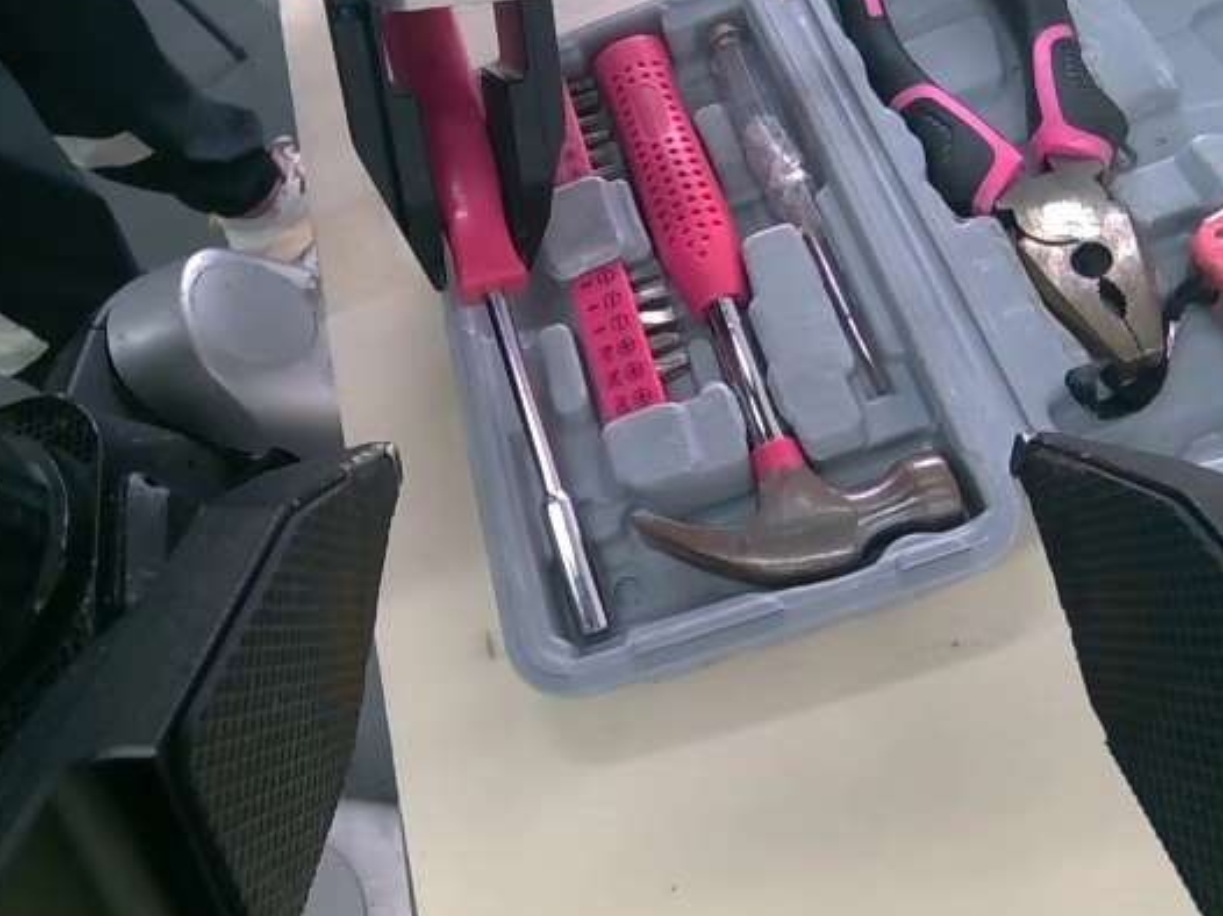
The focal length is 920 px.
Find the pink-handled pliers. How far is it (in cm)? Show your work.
Location: (1089, 263)
Endpoints: (940, 192), (1113, 102)
Size in pixels = sqrt((1113 - 940)^2 + (192 - 102)^2) = 195 px
Physical size ≈ 4.8 cm
Distance from the camera = focal length * physical size / size in pixels = 920 * 4.8 / 195 = 22.6 cm
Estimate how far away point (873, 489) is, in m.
0.205
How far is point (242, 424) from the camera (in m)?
0.393
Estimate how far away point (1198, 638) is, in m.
0.068
